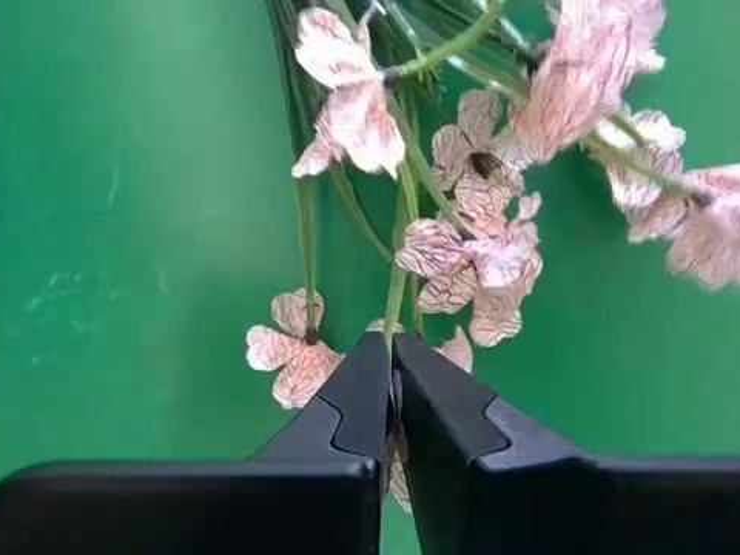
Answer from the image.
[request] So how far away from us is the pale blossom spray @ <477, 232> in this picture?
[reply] approx. 13.2 cm
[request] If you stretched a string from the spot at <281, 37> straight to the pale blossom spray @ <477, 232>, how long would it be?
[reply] approx. 8.1 cm
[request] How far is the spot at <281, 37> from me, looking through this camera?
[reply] approx. 14.6 cm
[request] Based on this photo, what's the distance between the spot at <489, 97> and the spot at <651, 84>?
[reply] approx. 4.9 cm
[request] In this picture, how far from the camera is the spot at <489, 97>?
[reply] approx. 13.7 cm
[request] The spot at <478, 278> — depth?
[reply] approx. 13.1 cm
